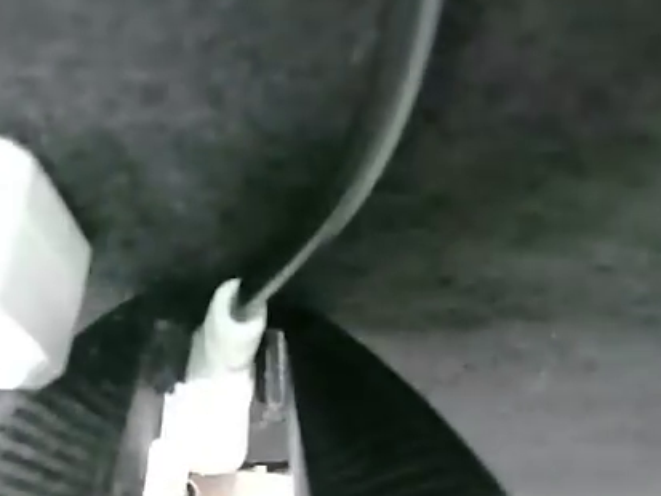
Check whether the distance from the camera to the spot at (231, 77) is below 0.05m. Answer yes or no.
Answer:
no
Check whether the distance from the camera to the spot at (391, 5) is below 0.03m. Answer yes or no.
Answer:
no
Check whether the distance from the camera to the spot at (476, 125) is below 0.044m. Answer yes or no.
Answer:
no
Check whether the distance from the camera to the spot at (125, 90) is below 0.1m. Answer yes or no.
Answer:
yes
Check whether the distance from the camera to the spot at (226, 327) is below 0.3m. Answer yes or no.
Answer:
yes
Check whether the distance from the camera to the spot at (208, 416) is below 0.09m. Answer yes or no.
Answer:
no
